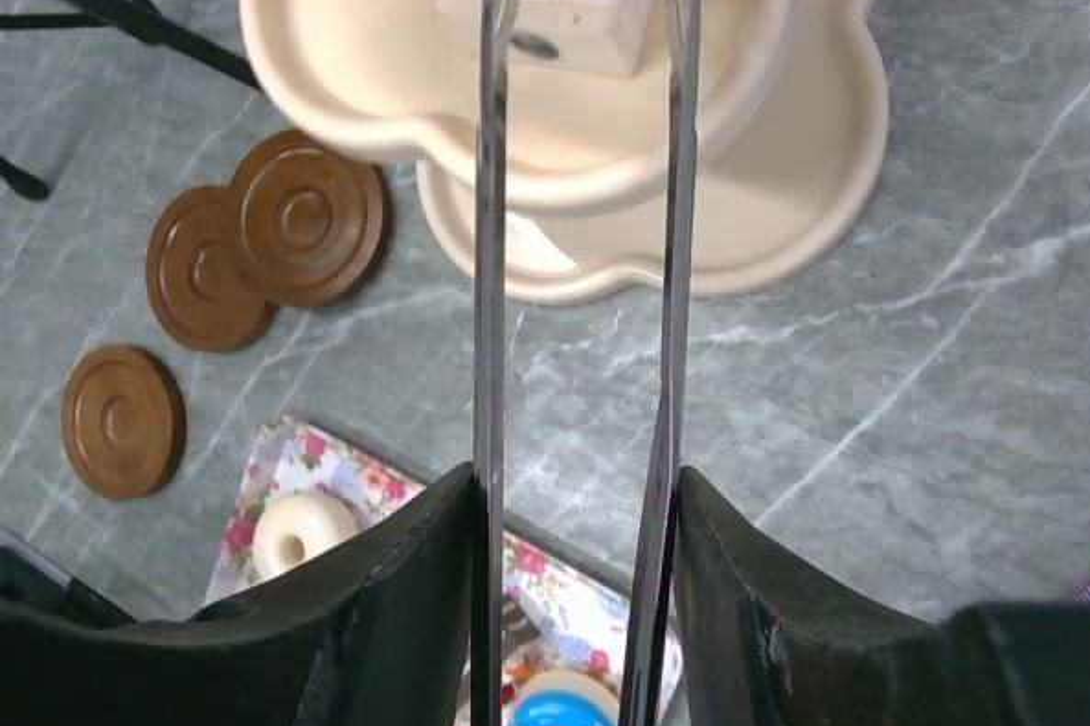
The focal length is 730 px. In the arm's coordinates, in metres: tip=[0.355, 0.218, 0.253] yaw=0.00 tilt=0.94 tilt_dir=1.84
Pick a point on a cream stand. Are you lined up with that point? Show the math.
Cream stand: pixel (791, 195)
Spot straight below the gripper: (753, 435)
Error right in the picture ≈ 0.020 m
Error up in the picture ≈ 0.117 m
Picture right, in the arm's axes = (cos(yaw), sin(yaw)) = (cos(0.00), sin(0.00)) = (1.000, 0.000)
Picture up, in the arm's axes = (-sin(yaw), cos(yaw)) = (0.000, 1.000)
Move = error right × picture right + error up × picture up = 0.020 × (1.000, 0.000) + 0.117 × (0.000, 1.000) = (0.020, 0.117) m
Target = tip + move = (0.355, 0.218) + (0.020, 0.117) = (0.375, 0.335) m
Distance to move = √(0.020² + 0.117²) = 0.119 m
Lined up (within 0.02 m)? 0.119 ≥ 0.02, so no
